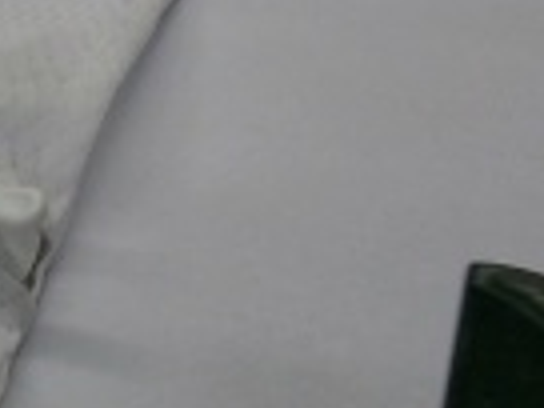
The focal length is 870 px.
Q: Can you tell how far the point at (338, 154) is from the camera?
A: 9.5 in
Q: 6.5 in: is the point at (326, 254) farther than that from the camera?
A: yes
Q: Looking at this photo, what's the depth of the point at (442, 278)?
A: 8.2 in
Q: Looking at this photo, what's the depth of the point at (30, 130)?
A: 8.3 in
Q: Distance of the point at (374, 162) from the lens?
A: 9.4 in
Q: What's the distance from my viewpoint to the point at (218, 182)?
A: 9.2 in
